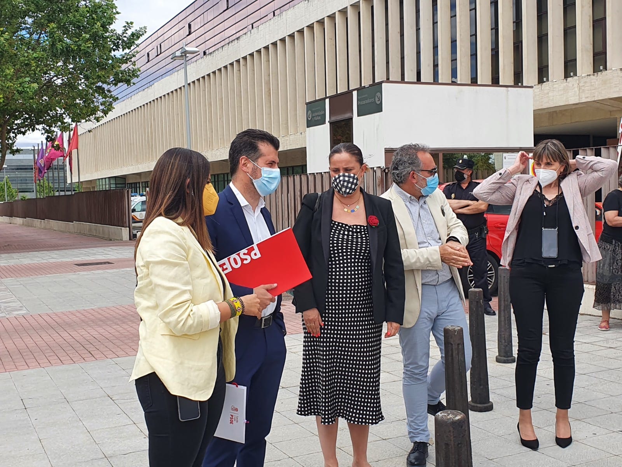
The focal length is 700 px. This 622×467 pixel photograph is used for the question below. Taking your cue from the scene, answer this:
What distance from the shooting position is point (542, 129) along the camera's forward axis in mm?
27766

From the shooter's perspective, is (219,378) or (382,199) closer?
(219,378)

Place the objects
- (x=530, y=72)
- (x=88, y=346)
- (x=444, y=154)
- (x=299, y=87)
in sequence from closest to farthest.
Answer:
1. (x=88, y=346)
2. (x=444, y=154)
3. (x=530, y=72)
4. (x=299, y=87)

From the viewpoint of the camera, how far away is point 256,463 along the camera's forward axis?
11.5ft

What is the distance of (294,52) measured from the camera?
39.7 metres

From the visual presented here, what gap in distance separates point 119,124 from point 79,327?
2496 inches

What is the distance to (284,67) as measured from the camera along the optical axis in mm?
40531

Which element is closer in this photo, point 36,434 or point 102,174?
point 36,434

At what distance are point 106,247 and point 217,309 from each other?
24.3 m

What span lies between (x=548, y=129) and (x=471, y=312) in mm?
24628

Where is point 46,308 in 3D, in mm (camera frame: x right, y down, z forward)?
(-4451, 1259, 11781)

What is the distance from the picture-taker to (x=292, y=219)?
12312mm

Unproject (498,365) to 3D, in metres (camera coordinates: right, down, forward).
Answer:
(1.84, 1.30, 6.89)

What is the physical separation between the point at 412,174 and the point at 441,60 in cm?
2693

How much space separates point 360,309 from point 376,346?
0.83 feet

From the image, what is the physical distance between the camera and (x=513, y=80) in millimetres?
27859

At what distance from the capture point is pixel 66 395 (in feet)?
20.6

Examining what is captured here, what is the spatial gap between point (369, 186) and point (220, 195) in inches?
282

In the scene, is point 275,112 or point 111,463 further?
point 275,112

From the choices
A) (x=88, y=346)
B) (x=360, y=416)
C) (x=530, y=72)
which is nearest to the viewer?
(x=360, y=416)

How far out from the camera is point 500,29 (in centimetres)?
2739

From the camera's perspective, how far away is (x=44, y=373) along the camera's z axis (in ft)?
23.6

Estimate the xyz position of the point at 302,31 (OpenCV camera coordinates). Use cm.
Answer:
(-46, -1111, 3850)
